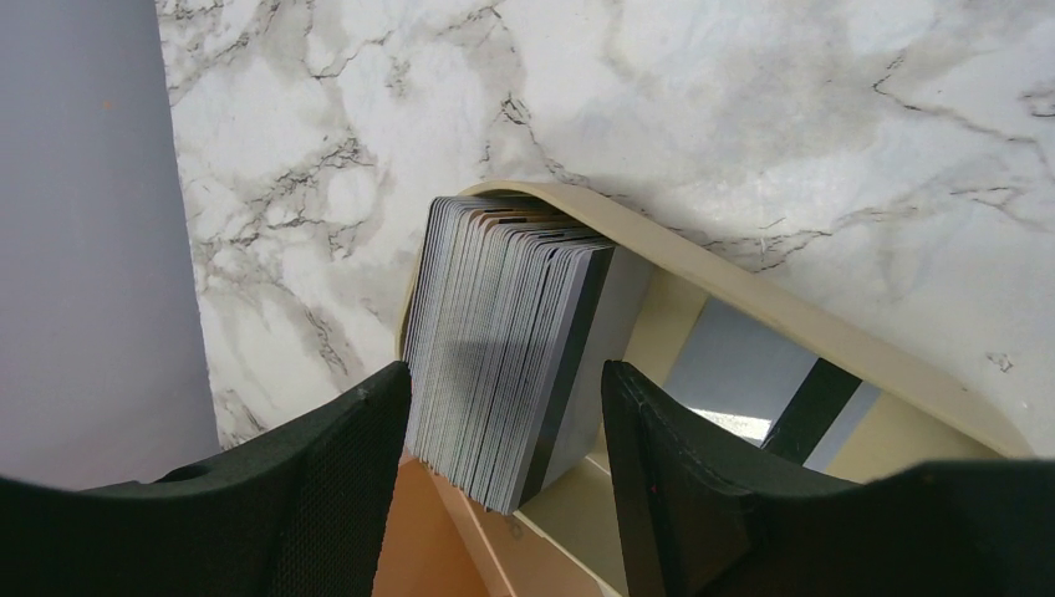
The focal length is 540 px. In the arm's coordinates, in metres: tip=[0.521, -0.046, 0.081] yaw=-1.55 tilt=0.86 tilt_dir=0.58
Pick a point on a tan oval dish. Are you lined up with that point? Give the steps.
Tan oval dish: at (747, 299)
Going straight down, the gripper lands at: (509, 370)
Offset right in the image ~ 0.056 m
Offset up in the image ~ 0.022 m
Image right, in the arm's axes = (cos(yaw), sin(yaw)) = (cos(-1.55), sin(-1.55)) = (0.021, -1.000)
Image up, in the arm's axes = (-sin(yaw), cos(yaw)) = (1.000, 0.021)
Move = offset right * image right + offset up * image up = 0.056 * (0.021, -1.000) + 0.022 * (1.000, 0.021) = (0.023, -0.056) m
Goal = tip + move = (0.521, -0.046) + (0.023, -0.056) = (0.544, -0.102) m
Distance to move = sqrt(0.023**2 + (-0.056)**2) = 0.061 m
Lined up (within 0.02 m)? 0.061 >= 0.02, so no
